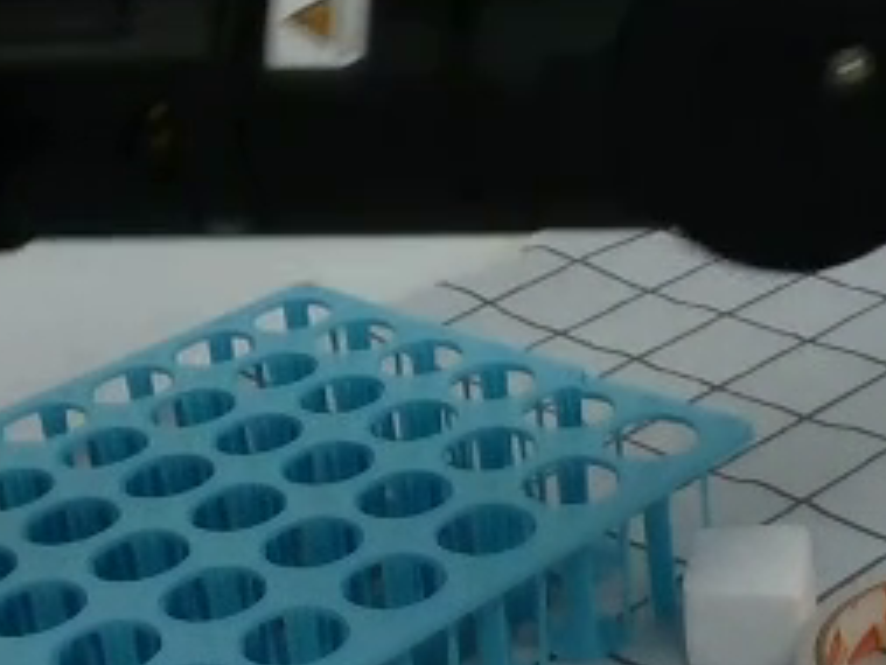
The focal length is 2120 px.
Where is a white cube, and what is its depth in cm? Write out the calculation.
Pixel: (744, 596)
Opposite edges: (684, 598), (814, 598)
Size in pixels = 814 - 684 = 130 px
True size ~ 3.4 cm
Depth = focal length * true size / size in pixels = 2120 * 3.4 / 130 = 55.4 cm
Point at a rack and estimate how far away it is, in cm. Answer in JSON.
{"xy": [145, 607], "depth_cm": 53.4}
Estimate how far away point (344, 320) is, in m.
0.71
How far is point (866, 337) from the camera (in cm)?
77.7
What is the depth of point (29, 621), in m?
0.55
